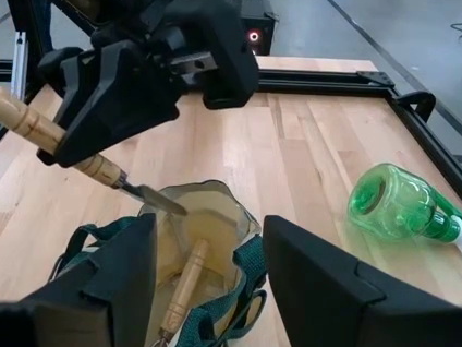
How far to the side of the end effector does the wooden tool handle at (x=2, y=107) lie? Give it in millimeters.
105 mm left
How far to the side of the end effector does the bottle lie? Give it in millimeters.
237 mm right
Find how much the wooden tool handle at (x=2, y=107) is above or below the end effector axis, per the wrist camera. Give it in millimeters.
23 mm up
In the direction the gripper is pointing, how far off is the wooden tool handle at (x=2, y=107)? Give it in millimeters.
Approximately 88 mm
